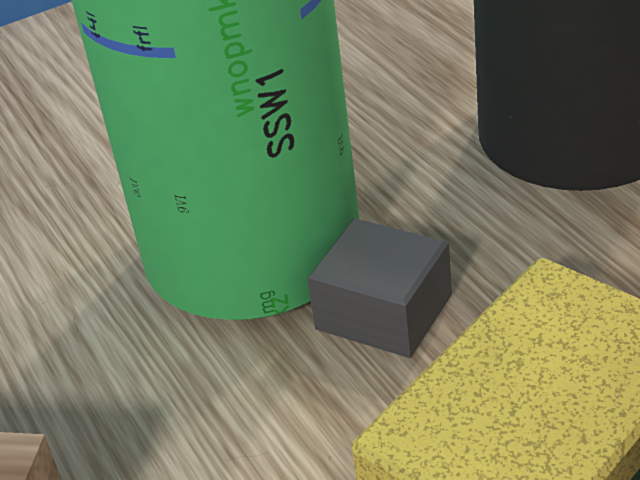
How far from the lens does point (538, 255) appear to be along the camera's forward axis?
421 millimetres

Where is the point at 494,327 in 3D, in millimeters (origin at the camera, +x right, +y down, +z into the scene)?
(51, 25, 363)

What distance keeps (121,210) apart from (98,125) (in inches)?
2.38

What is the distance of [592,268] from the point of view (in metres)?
0.413

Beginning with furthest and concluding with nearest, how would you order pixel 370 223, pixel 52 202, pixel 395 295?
pixel 52 202, pixel 370 223, pixel 395 295

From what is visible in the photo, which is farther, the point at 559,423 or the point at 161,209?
the point at 161,209

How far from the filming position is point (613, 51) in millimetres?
407

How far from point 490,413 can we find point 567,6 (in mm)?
140

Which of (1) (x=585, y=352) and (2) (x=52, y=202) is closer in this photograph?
(1) (x=585, y=352)

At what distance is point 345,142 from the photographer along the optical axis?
1.296ft

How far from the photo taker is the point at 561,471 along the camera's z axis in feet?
1.051

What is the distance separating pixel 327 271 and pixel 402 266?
0.023 metres

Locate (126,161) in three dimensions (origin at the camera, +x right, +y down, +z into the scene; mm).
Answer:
(-59, -24, 380)

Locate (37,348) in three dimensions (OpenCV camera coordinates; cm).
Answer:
(-9.4, 3.6, 41.4)

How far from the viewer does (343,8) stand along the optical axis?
562 millimetres

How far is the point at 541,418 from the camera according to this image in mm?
335

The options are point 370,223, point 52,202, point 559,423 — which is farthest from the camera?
point 52,202

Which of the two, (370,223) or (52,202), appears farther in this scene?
(52,202)

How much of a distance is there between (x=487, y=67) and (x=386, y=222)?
0.065 metres

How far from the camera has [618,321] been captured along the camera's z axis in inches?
14.13

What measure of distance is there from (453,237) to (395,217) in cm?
2.4

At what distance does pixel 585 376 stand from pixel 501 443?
33 mm

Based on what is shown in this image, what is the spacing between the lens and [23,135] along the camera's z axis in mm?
512
